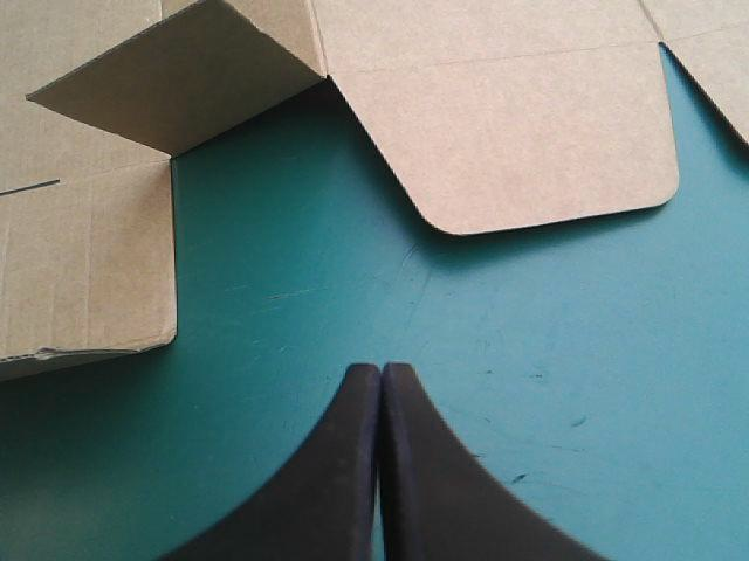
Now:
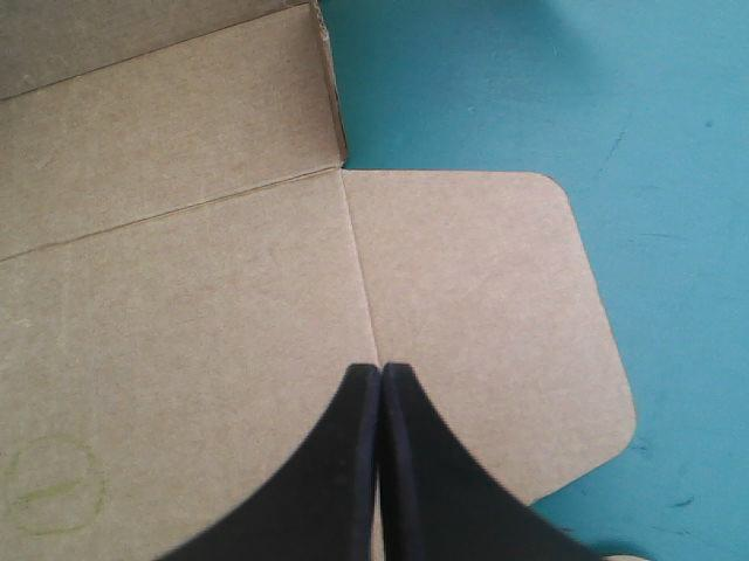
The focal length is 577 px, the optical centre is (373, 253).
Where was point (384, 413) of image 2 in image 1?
on the gripper
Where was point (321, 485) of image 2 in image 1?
on the gripper
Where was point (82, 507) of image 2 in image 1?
out of view
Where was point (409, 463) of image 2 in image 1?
on the gripper
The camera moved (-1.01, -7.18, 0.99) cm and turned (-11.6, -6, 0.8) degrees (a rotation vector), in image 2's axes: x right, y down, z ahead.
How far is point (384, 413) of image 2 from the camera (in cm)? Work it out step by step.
Match in image 1: it moves with the camera, so can't triangulate
Depth by eye: about 9.8 cm
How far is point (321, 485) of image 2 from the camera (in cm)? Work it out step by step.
Match in image 1: it moves with the camera, so can't triangulate
Depth by eye: about 7.5 cm
